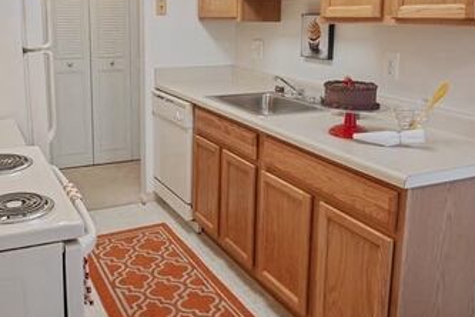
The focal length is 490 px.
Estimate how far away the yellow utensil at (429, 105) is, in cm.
187.1
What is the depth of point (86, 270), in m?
1.377
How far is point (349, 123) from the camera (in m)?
2.039
